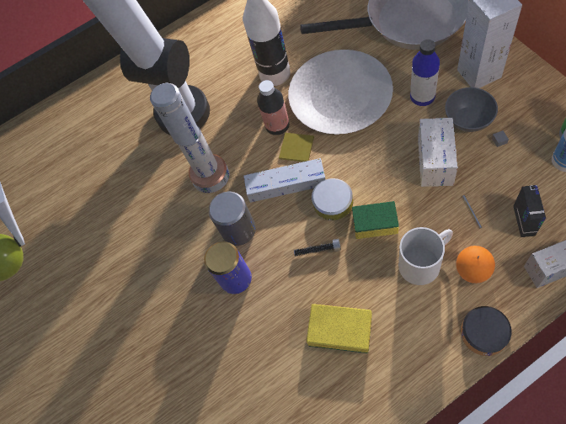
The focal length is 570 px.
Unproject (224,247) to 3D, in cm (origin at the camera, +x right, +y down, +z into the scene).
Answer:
(-10.8, 6.6, 106.3)

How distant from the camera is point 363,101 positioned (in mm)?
1301

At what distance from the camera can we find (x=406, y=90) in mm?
1301

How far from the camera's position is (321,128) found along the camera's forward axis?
127.0 cm

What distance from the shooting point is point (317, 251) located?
3.761ft

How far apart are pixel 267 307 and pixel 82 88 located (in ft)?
2.50

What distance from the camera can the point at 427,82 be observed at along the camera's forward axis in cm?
120.2

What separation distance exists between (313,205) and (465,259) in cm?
32.0

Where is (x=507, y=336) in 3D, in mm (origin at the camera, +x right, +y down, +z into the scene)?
(397, 220, 996)

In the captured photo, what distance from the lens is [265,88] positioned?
1186 mm

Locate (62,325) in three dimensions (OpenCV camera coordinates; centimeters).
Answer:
(-44.7, 23.2, 117.9)

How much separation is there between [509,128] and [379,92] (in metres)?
0.30

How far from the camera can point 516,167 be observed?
1.17 metres

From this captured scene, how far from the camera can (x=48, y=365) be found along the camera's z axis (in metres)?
1.15

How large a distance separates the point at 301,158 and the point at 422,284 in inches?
15.04

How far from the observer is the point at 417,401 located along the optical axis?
100.6cm

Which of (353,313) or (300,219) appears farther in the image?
(300,219)

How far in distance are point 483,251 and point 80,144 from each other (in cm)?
94.7

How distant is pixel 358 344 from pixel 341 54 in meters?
0.69
